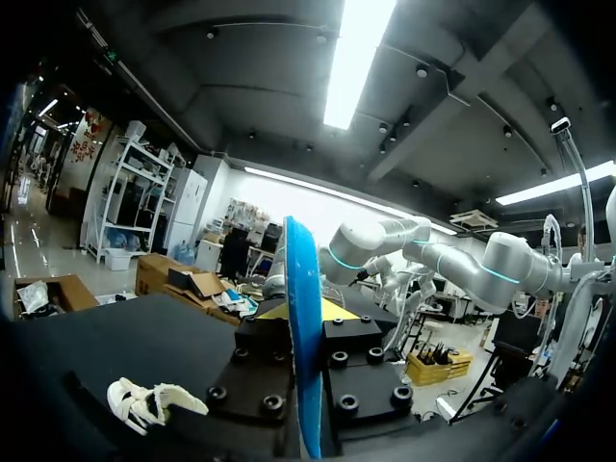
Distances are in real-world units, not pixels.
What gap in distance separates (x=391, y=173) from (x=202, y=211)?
4457mm

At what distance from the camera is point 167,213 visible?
3.195 meters

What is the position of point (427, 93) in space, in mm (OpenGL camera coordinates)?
(1516, 1697, -1882)

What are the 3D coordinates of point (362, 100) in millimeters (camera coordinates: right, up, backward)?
(769, 1839, -2515)

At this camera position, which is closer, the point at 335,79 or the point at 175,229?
the point at 335,79

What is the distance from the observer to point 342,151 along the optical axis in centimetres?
413.7

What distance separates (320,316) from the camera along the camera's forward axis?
0.083 metres

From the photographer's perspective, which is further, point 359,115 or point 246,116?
point 246,116

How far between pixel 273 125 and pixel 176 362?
4.287m

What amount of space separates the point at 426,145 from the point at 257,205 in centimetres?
396.1

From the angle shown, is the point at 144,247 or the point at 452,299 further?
the point at 452,299

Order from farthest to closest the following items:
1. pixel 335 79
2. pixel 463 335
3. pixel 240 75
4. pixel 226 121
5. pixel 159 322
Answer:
pixel 226 121 > pixel 463 335 > pixel 240 75 > pixel 335 79 > pixel 159 322

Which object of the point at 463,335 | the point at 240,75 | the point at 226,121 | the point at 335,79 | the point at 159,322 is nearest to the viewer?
the point at 159,322

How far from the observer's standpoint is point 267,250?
441.0 cm

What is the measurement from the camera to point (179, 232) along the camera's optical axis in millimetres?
3493

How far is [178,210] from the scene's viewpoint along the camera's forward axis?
130.67 inches

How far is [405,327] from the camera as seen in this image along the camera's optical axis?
1.638m

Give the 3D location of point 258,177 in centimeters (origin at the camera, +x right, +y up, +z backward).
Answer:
(-130.8, 122.0, -495.5)

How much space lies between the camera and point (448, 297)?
171.36 inches

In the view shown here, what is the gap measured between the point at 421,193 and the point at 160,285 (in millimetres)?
5261

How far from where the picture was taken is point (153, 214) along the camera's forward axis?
2.786 m

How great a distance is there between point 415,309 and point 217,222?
175.87 inches

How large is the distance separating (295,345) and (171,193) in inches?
165.04
